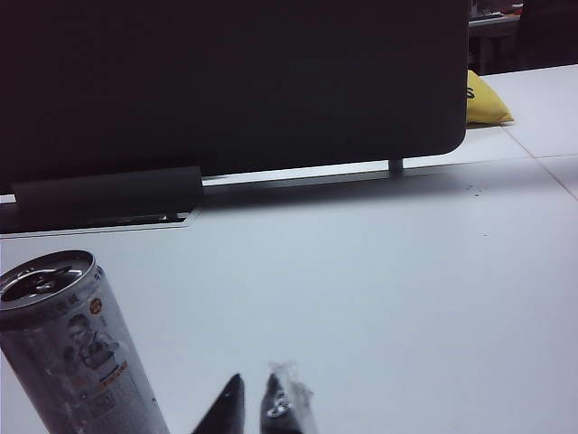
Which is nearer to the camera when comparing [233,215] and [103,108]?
[233,215]

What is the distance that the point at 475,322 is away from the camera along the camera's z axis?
1.092ft

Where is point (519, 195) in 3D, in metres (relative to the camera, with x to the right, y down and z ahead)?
(0.285, -0.025, 0.522)

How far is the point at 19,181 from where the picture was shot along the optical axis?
763 mm

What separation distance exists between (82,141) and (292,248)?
0.45m

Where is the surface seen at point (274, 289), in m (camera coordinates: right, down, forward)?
(-0.020, 0.075, 0.417)

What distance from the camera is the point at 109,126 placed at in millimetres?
682

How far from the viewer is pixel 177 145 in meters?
0.68

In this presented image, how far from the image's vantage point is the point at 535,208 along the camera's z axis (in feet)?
1.59

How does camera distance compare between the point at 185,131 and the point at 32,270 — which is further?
the point at 185,131

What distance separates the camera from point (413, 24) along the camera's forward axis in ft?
1.78

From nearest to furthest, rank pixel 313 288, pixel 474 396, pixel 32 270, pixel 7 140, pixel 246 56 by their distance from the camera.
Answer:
pixel 32 270 → pixel 474 396 → pixel 313 288 → pixel 246 56 → pixel 7 140

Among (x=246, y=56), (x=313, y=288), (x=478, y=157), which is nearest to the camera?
(x=313, y=288)

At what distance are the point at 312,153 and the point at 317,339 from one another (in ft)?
1.22

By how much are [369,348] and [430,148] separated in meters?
0.39

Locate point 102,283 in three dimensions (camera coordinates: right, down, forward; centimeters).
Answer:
(-10.0, 3.5, 21.5)

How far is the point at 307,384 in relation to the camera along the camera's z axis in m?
0.30

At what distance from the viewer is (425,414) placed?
0.871 feet

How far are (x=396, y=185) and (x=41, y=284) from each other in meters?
0.49

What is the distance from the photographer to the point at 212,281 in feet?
1.47

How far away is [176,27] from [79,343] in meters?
0.51

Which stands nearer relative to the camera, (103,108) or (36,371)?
(36,371)

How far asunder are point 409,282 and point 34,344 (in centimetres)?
30.7
